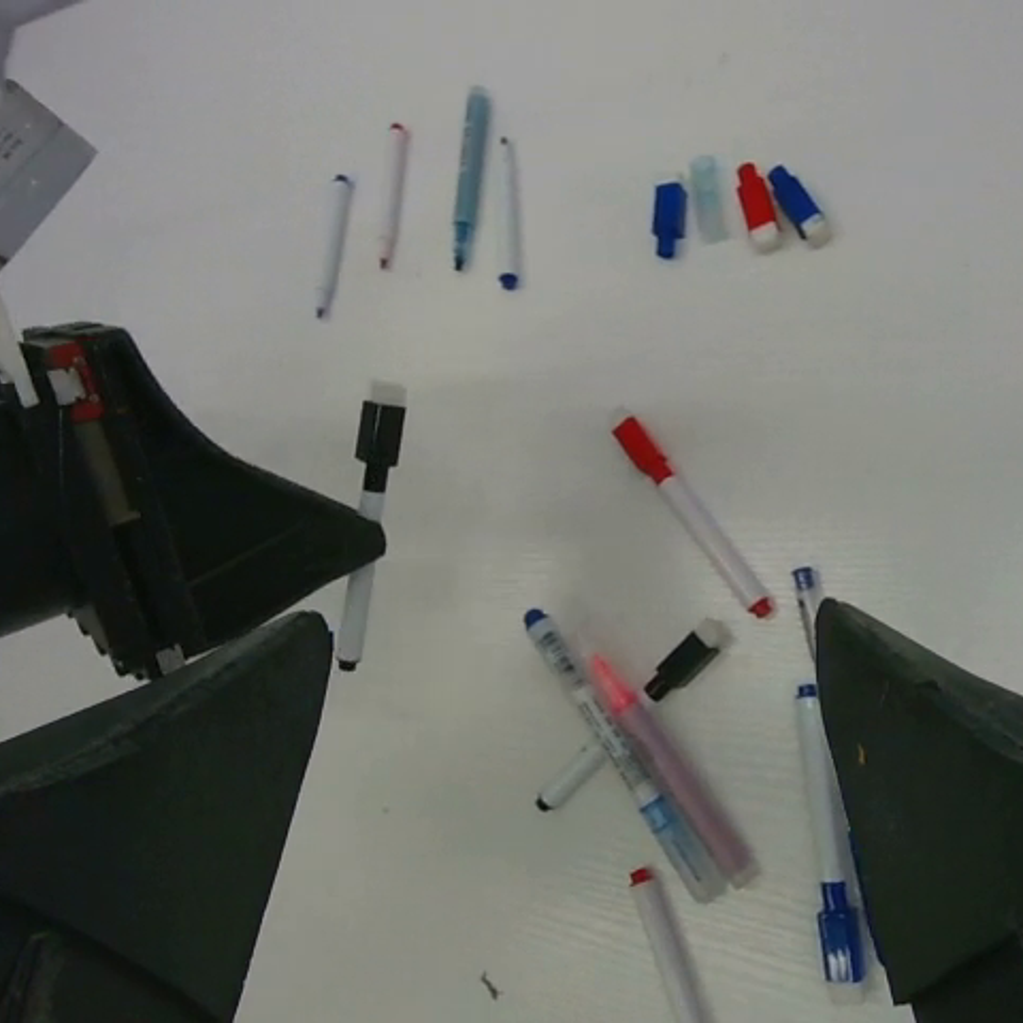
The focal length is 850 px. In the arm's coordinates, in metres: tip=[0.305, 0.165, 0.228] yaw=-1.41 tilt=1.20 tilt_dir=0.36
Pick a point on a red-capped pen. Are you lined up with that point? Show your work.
Red-capped pen: pixel (689, 510)
Where the gripper would land, going straight down: (820, 695)
Gap right in the image ≈ -0.047 m
Gap up in the image ≈ 0.078 m
Image right, in the arm's axes = (cos(yaw), sin(yaw)) = (cos(-1.41), sin(-1.41)) = (0.160, -0.987)
Image up, in the arm's axes = (-sin(yaw), cos(yaw)) = (0.987, 0.160)
Move = gap right × image right + gap up × image up = -0.047 × (0.160, -0.987) + 0.078 × (0.987, 0.160) = (0.069, 0.059) m
Target = tip + move = (0.305, 0.165) + (0.069, 0.059) = (0.374, 0.224) m
Length of the move = √(0.069² + 0.059²) = 0.091 m
Lined up (within 0.02 m)? 0.091 ≥ 0.02, so no
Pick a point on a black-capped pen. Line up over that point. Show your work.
Black-capped pen: pixel (689, 655)
Where the gripper would land, going straight down: (820, 695)
Gap right in the image ≈ -0.048 m
Gap up in the image ≈ 0.017 m
Image right, in the arm's axes = (cos(yaw), sin(yaw)) = (cos(-1.41), sin(-1.41)) = (0.160, -0.987)
Image up, in the arm's axes = (-sin(yaw), cos(yaw)) = (0.987, 0.160)
Move = gap right × image right + gap up × image up = -0.048 × (0.160, -0.987) + 0.017 × (0.987, 0.160) = (0.009, 0.050) m
Target = tip + move = (0.305, 0.165) + (0.009, 0.050) = (0.314, 0.215) m
Length of the move = √(0.009² + 0.050²) = 0.051 m
Lined up already (within 0.02 m)? 0.051 ≥ 0.02, so no
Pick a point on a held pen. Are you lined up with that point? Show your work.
Held pen: pixel (359, 599)
Where the gripper would land, going straight down: (820, 695)
Gap right in the image ≈ -0.150 m
Gap up in the image ≈ 0.036 m
Image right, in the arm's axes = (cos(yaw), sin(yaw)) = (cos(-1.41), sin(-1.41)) = (0.160, -0.987)
Image up, in the arm's axes = (-sin(yaw), cos(yaw)) = (0.987, 0.160)
Move = gap right × image right + gap up × image up = -0.150 × (0.160, -0.987) + 0.036 × (0.987, 0.160) = (0.012, 0.154) m
Target = tip + move = (0.305, 0.165) + (0.012, 0.154) = (0.317, 0.319) m
Length of the move = √(0.012² + 0.154²) = 0.154 m
Lined up (within 0.02 m)? 0.154 ≥ 0.02, so no
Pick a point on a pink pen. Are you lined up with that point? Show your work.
Pink pen: pixel (689, 785)
Where the gripper would land, going straight down: (820, 695)
Gap right in the image ≈ -0.051 m
Gap up in the image ≈ -0.033 m
Image right, in the arm's axes = (cos(yaw), sin(yaw)) = (cos(-1.41), sin(-1.41)) = (0.160, -0.987)
Image up, in the arm's axes = (-sin(yaw), cos(yaw)) = (0.987, 0.160)
Move = gap right × image right + gap up × image up = -0.051 × (0.160, -0.987) + (-0.033) × (0.987, 0.160) = (-0.041, 0.045) m
Target = tip + move = (0.305, 0.165) + (-0.041, 0.045) = (0.264, 0.210) m
Length of the move = √((-0.041)² + 0.045²) = 0.061 m
Lined up (within 0.02 m)? 0.061 ≥ 0.02, so no
